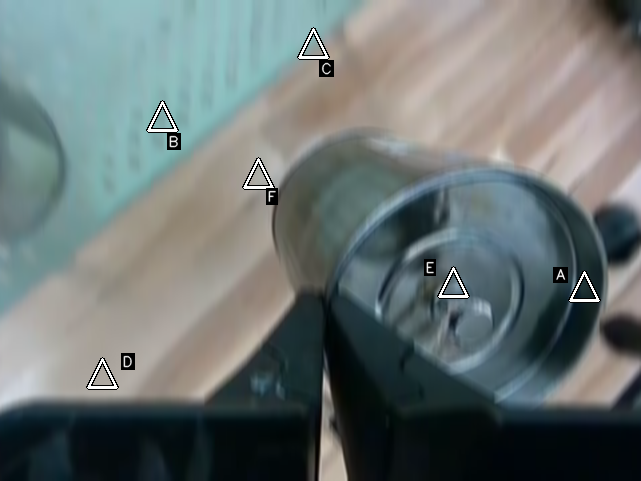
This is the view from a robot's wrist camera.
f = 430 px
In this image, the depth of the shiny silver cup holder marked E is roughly 4.8 in.
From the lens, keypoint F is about 14.3 in away.
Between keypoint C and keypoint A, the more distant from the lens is keypoint C.
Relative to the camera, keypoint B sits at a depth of 8.2 in.
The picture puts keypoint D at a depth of 13.0 in.
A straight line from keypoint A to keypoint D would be 13.1 in long.
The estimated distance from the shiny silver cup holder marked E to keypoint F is 10.4 in.
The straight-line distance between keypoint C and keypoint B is 3.5 in.
